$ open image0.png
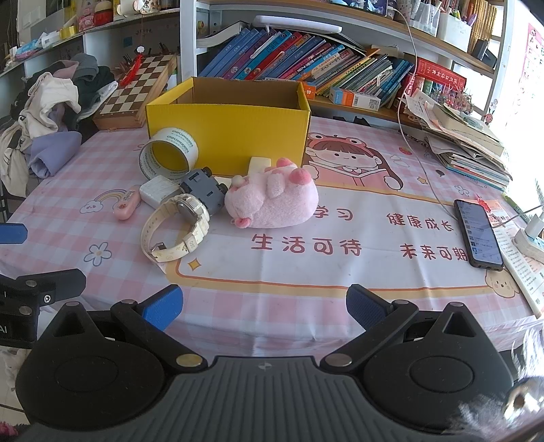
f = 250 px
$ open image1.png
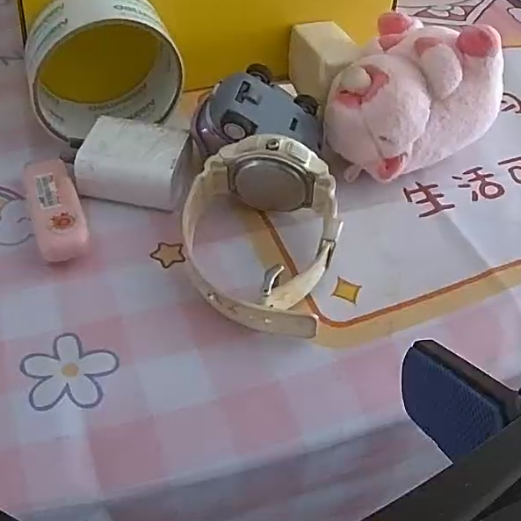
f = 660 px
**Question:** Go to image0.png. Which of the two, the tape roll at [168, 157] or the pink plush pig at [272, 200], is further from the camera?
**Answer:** the tape roll

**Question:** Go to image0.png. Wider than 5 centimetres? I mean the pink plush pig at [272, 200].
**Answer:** yes

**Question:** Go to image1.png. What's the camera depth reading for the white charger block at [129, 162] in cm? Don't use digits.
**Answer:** thirty-two centimetres

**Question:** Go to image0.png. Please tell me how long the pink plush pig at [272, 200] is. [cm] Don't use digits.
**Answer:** ten centimetres

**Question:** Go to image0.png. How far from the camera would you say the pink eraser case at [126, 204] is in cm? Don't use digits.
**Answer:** thirty centimetres

